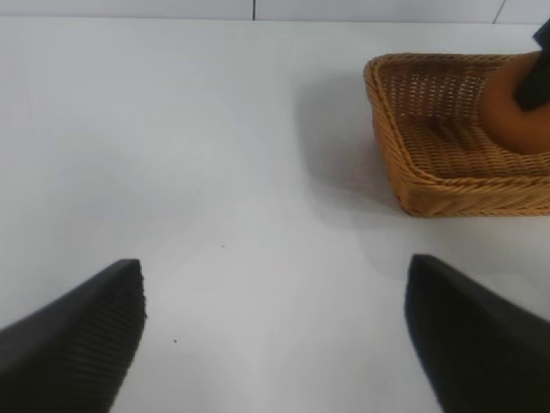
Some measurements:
depth of the spot at x=476, y=239: 0.458 metres
depth reading for the spot at x=363, y=212: 0.469 metres
range delta the spot at x=328, y=72 minus the spot at x=55, y=169: 0.142 metres
